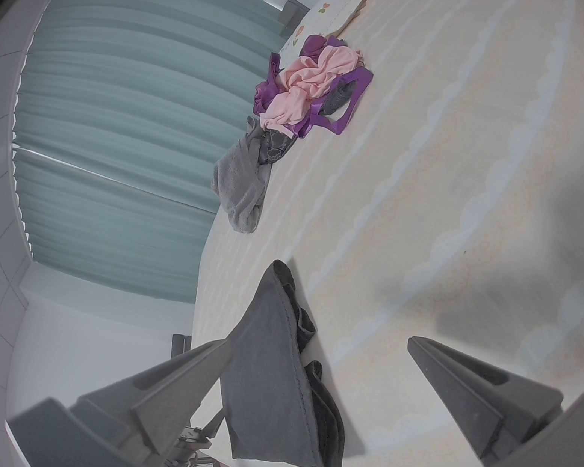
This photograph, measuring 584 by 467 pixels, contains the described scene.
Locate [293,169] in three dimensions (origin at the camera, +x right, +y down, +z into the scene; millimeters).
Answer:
(1, -119, 354)

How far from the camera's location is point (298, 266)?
23.9cm

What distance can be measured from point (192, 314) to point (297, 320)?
290.2 cm

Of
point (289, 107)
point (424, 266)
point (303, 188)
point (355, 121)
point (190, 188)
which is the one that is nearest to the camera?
point (424, 266)

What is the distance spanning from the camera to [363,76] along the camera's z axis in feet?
0.72

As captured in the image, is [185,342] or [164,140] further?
[185,342]

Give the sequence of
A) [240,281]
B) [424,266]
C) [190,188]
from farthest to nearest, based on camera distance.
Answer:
[190,188], [240,281], [424,266]

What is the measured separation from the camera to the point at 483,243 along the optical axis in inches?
3.08

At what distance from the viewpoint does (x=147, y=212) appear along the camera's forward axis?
164.3 centimetres

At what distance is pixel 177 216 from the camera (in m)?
1.75

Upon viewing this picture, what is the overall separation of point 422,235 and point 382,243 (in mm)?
34

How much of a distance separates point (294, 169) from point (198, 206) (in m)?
1.66

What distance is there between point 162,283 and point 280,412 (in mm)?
2660

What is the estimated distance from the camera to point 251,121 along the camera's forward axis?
476 millimetres

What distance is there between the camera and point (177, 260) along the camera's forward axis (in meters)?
2.07

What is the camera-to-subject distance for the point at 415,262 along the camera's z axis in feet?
0.37

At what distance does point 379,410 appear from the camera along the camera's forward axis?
0.309 ft

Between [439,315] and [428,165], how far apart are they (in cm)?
10.8

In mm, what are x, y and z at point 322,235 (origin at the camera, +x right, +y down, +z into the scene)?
(34, 2, 217)

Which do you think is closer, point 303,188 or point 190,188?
point 303,188

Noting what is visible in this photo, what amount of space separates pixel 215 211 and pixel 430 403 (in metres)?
1.95

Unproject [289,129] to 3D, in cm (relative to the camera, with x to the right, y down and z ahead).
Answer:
(-0.8, -22.3, 39.4)

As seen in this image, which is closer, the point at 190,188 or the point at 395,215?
the point at 395,215
